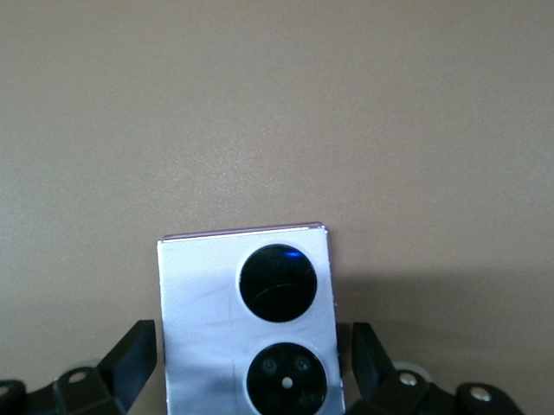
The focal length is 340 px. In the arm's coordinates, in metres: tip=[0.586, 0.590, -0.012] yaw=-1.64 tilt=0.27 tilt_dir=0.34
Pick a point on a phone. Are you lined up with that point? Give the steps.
Phone: pixel (203, 328)
Going straight down, the gripper lands at: (257, 330)
Offset right in the image: about -0.018 m
Offset up in the image: about 0.007 m
Image right, in the arm's axes = (cos(yaw), sin(yaw)) = (cos(-1.64), sin(-1.64)) = (-0.069, -0.998)
Image up, in the arm's axes = (-sin(yaw), cos(yaw)) = (0.998, -0.069)
Move = offset right * image right + offset up * image up = -0.018 * (-0.069, -0.998) + 0.007 * (0.998, -0.069) = (0.008, 0.017) m
Target = tip + move = (0.586, 0.590) + (0.008, 0.017) = (0.594, 0.607) m
Distance to move = sqrt(0.008^2 + 0.017^2) = 0.019 m
Lined up (within 0.02 m)? 0.019 < 0.02, so yes
